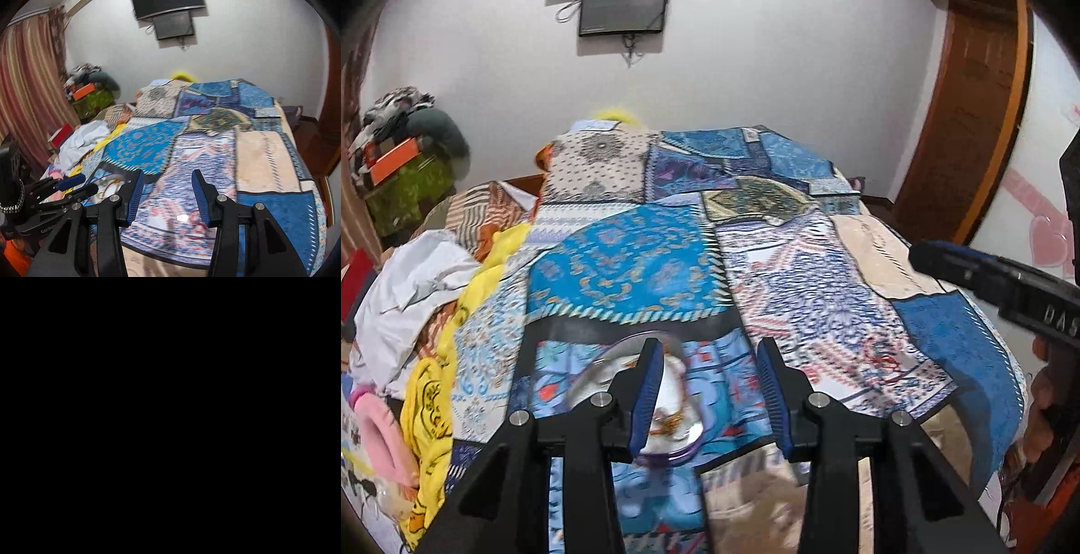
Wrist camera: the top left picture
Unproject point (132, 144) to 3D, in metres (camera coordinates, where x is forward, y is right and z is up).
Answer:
(0.400, -0.104, -0.011)

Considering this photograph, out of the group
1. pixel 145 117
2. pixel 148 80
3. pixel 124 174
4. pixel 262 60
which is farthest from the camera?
pixel 148 80

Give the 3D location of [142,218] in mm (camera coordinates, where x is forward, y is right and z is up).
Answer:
(192, -39, -131)

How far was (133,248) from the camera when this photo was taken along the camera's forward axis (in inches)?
5.57

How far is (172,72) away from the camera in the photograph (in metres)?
1.358

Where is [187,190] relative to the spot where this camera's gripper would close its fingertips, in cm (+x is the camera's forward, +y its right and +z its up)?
(8.2, 3.6, -4.8)

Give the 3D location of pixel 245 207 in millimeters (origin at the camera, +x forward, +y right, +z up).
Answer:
(66, 51, -43)

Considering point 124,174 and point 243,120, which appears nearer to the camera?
point 124,174

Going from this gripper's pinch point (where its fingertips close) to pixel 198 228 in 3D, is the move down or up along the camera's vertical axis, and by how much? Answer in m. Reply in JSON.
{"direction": "down", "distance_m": 0.094}

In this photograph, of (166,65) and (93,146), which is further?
(166,65)

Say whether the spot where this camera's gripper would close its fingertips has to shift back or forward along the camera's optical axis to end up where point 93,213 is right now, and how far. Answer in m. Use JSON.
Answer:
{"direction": "back", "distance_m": 0.065}

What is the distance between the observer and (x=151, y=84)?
0.761 m

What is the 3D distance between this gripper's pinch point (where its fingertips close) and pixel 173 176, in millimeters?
135

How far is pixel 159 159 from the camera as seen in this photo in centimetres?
33.8

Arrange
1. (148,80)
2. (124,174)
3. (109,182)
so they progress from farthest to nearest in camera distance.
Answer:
(148,80), (124,174), (109,182)

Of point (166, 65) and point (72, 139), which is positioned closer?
point (72, 139)

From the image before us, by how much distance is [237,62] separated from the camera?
3.467 ft

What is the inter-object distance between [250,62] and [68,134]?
1.977 m

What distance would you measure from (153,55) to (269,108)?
1.302m

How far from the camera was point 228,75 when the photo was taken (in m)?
1.195

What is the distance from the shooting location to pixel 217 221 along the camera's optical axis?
61 mm

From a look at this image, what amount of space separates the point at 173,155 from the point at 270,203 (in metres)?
0.255

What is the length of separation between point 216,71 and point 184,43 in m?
0.462

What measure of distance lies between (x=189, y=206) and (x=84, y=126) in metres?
1.014

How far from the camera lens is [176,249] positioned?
0.452 feet

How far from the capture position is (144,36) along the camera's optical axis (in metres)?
1.114

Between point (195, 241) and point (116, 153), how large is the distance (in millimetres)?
314
